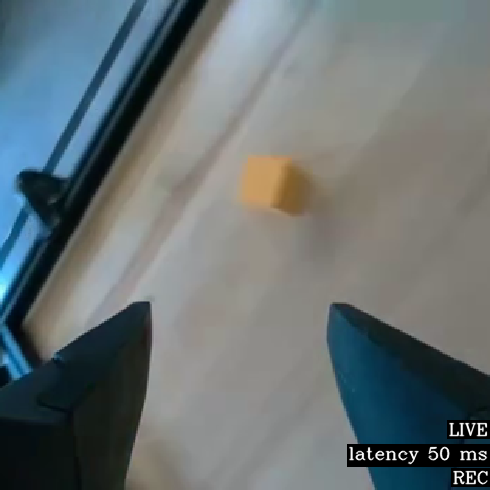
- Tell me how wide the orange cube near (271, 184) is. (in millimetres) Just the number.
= 45
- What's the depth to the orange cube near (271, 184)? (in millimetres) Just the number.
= 260
